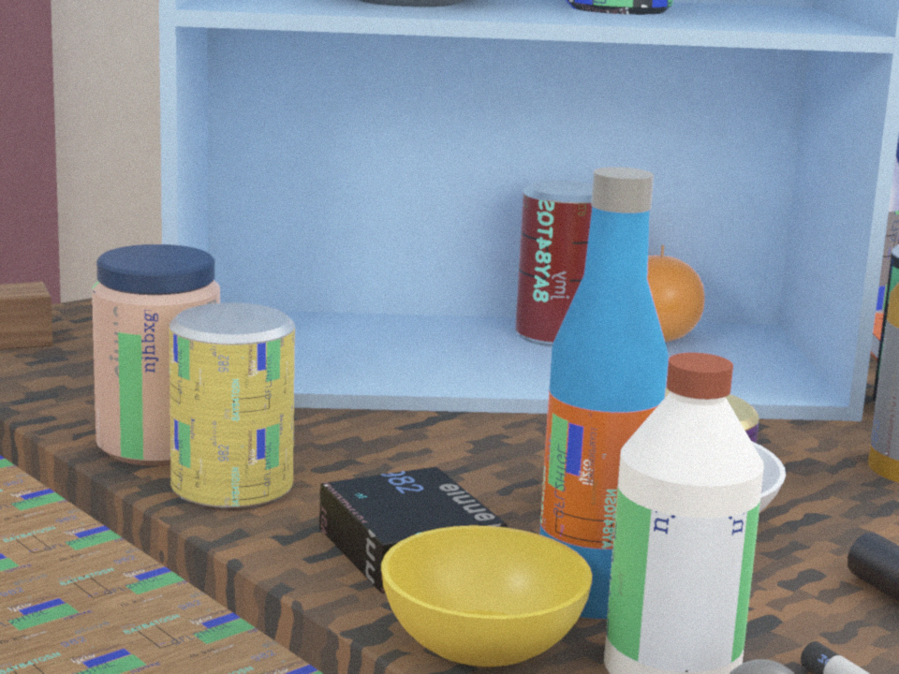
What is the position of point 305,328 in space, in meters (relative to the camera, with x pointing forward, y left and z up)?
(1.253, 0.115, 0.007)

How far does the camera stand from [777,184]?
128.4 centimetres

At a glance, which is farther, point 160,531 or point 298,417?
point 298,417

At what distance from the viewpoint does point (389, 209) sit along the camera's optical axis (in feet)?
4.181

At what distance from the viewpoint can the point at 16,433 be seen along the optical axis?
1.045m

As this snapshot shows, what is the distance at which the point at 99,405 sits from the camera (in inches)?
39.03

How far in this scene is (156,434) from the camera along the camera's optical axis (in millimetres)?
979

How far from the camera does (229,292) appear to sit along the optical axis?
128.9 centimetres

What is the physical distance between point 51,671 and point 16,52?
144.7 cm

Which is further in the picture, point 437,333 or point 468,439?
point 437,333

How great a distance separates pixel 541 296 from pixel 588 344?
1.444 feet

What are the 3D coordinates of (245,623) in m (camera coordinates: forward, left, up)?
(2.119, 0.276, -0.389)

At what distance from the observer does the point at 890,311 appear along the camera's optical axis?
1010 millimetres

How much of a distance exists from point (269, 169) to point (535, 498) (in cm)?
42.5

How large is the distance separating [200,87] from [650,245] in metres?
0.388

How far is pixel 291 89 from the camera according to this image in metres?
1.242

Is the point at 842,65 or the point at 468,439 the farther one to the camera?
the point at 842,65
